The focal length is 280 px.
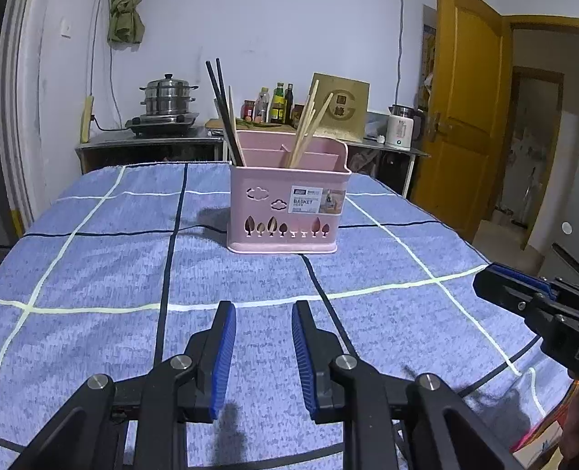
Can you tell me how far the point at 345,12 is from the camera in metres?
1.335

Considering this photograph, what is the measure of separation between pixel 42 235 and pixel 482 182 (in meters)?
2.329

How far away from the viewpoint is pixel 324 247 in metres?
0.369

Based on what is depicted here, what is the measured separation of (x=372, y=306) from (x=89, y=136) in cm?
145.2

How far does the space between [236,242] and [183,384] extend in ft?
0.924

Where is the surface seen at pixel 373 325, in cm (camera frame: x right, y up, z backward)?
(8.5, -8.8, -25.8)

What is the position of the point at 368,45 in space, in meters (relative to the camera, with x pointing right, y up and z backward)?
(0.542, 1.231, -1.459)

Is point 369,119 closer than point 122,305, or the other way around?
point 122,305

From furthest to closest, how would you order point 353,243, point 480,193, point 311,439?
point 480,193 → point 353,243 → point 311,439

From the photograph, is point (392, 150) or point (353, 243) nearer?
point (353, 243)

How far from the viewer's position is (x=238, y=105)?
60.71 inches

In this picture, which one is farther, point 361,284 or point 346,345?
point 361,284

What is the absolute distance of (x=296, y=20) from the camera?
4.368 feet

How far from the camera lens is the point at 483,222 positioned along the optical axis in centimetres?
275.7

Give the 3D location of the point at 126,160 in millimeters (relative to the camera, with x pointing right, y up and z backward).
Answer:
(-844, 396, -1241)

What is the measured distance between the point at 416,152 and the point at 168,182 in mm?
1313

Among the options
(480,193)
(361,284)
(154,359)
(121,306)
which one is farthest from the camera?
(480,193)

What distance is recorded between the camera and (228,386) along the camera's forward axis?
18.1cm

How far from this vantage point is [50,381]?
0.134m

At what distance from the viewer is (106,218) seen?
14.63 inches

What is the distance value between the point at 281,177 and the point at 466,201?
1928 millimetres

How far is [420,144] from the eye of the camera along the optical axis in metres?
1.430

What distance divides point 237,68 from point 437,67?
46.59 inches
